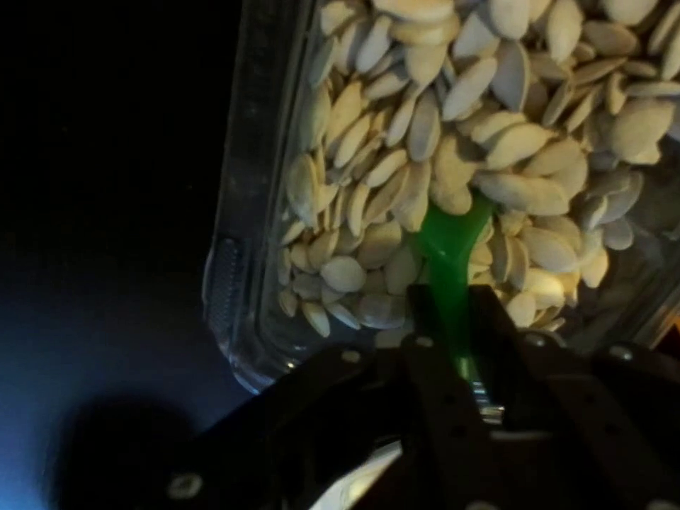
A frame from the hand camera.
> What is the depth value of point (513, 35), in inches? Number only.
4.9
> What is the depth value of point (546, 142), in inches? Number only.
5.7
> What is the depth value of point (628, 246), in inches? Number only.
6.4
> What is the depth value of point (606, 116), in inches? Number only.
5.4
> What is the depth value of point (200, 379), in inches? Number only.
10.4
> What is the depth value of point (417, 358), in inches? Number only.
4.7
